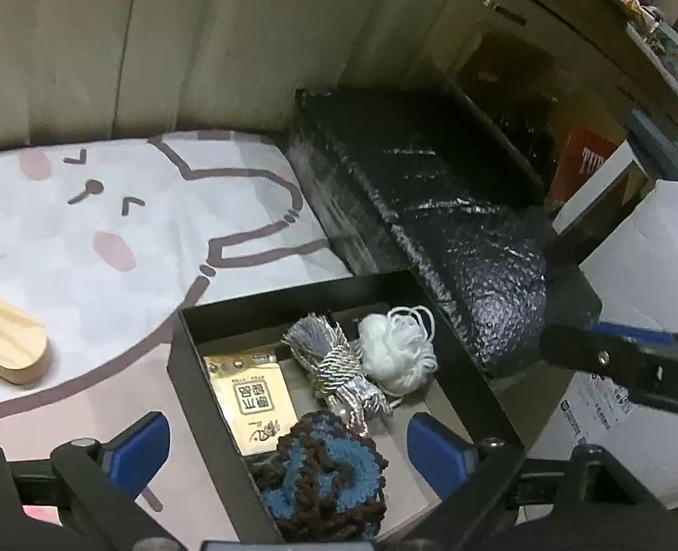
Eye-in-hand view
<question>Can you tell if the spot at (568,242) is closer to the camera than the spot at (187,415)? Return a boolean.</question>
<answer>False</answer>
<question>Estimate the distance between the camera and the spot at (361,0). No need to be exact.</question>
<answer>42 centimeters</answer>
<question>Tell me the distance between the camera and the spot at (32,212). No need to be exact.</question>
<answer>32 centimeters</answer>
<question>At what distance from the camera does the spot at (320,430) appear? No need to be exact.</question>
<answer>26 centimeters</answer>
